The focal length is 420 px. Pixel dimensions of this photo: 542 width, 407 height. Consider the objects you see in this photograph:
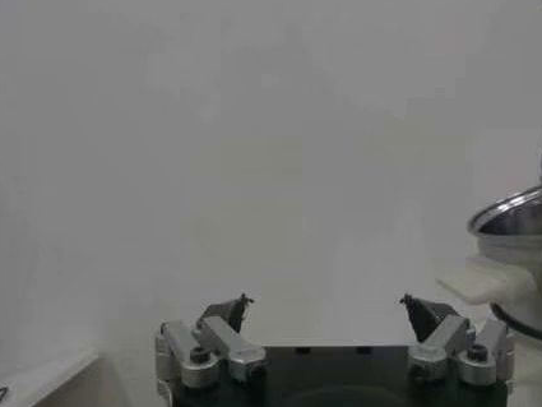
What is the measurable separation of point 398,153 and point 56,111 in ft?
1.811

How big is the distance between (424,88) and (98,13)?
1.725ft

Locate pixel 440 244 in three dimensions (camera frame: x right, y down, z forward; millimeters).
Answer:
(277, 66, 662)

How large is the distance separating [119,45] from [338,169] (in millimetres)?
398

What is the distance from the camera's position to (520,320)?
278mm

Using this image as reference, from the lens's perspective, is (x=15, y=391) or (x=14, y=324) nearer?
(x=15, y=391)

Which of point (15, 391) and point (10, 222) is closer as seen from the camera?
point (15, 391)

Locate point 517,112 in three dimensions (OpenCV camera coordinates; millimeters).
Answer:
(389, -143, 633)

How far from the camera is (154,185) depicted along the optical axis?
69.4 centimetres

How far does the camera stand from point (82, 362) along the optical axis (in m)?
0.681

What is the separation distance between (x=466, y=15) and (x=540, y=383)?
0.565 m

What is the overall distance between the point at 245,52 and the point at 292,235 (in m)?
0.298

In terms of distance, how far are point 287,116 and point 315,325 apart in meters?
0.344

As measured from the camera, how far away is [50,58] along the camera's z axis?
0.694 meters

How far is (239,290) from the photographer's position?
69.4 cm

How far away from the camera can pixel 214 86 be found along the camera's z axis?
2.215ft

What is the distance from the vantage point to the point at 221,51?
26.38 inches

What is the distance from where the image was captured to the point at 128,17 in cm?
67.9

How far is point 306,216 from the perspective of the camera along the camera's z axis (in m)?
0.677

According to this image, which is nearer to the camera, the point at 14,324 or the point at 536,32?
the point at 536,32

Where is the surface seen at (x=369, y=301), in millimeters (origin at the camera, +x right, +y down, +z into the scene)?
(162, 162, 678)
